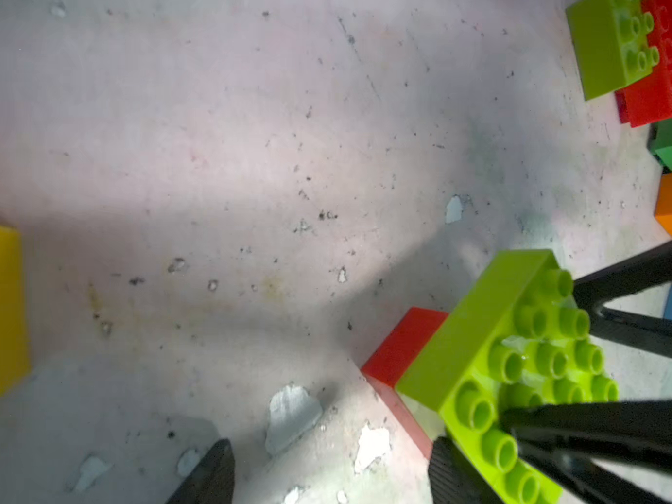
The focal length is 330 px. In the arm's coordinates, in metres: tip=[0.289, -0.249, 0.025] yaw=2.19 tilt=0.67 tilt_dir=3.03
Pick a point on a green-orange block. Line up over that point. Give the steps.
Green-orange block: pixel (509, 353)
Going straight down, the gripper lands at: (313, 422)
Gap right in the picture ~ 0.039 m
Gap up in the picture ~ 0.027 m
Picture right, in the arm's axes = (cos(yaw), sin(yaw)) = (cos(2.19), sin(2.19)) = (-0.580, 0.814)
Picture up, in the arm's axes = (-sin(yaw), cos(yaw)) = (-0.814, -0.580)
Move = gap right * picture right + gap up * picture up = 0.039 * (-0.580, 0.814) + 0.027 * (-0.814, -0.580) = (-0.045, 0.016) m
New position = tip + move = (0.289, -0.249) + (-0.045, 0.016) = (0.244, -0.233) m
Distance to move = sqrt((-0.045)**2 + 0.016**2) = 0.048 m
Already lined up (within 0.02 m)? 0.048 >= 0.02, so no
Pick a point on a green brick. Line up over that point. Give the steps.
Green brick: pixel (610, 25)
Going straight down, the gripper lands at: (313, 422)
Gap right in the picture ~ 0.149 m
Gap up in the picture ~ 0.158 m
Picture right, in the arm's axes = (cos(yaw), sin(yaw)) = (cos(2.19), sin(2.19)) = (-0.580, 0.814)
Picture up, in the arm's axes = (-sin(yaw), cos(yaw)) = (-0.814, -0.580)
Move = gap right * picture right + gap up * picture up = 0.149 * (-0.580, 0.814) + 0.158 * (-0.814, -0.580) = (-0.215, 0.030) m
New position = tip + move = (0.289, -0.249) + (-0.215, 0.030) = (0.074, -0.219) m
Distance to move = sqrt((-0.215)**2 + 0.030**2) = 0.217 m
Already lined up (within 0.02 m)? 0.217 >= 0.02, so no
